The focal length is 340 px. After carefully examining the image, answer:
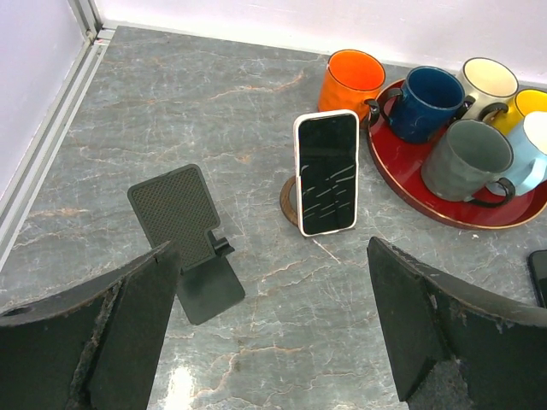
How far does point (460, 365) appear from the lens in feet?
0.24

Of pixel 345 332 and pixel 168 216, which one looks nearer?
pixel 168 216

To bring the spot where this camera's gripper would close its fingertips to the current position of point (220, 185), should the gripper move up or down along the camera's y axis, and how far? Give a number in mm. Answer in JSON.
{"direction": "up", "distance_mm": 47}

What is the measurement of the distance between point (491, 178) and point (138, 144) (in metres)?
0.48

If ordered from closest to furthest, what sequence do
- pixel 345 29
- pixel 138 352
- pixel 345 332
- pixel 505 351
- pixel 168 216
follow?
pixel 505 351 < pixel 138 352 < pixel 168 216 < pixel 345 332 < pixel 345 29

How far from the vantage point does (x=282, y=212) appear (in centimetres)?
45.8

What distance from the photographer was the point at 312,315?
0.40 metres

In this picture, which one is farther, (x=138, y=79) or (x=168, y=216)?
(x=138, y=79)

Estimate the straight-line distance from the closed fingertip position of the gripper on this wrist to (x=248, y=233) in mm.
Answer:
291

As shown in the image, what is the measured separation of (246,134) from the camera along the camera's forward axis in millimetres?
515

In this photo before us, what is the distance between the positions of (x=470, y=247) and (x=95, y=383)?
0.50 m

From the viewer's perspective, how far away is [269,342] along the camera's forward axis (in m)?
0.38

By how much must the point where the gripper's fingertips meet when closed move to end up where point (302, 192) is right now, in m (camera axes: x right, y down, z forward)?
(0.031, -0.035, 0.245)

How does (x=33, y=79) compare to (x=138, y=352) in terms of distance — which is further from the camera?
(x=33, y=79)

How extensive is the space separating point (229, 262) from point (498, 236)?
1.270ft

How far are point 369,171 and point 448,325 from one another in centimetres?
44.9

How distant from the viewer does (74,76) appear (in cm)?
58.4

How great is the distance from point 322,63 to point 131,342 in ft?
2.01

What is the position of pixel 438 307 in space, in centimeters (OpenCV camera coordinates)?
(4.1, 2.6, 8.5)

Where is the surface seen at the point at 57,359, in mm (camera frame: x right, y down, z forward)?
(-44, 31, 67)

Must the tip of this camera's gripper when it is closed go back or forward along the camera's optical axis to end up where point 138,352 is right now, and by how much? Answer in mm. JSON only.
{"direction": "back", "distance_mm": 45}

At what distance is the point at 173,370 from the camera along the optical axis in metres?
0.35

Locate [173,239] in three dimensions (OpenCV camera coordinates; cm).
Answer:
(-9.8, 3.1, 31.4)

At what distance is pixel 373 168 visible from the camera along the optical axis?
0.51 metres

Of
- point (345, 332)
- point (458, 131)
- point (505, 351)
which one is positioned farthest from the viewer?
point (458, 131)

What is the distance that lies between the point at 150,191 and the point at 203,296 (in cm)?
14.9

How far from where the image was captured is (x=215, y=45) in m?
0.61
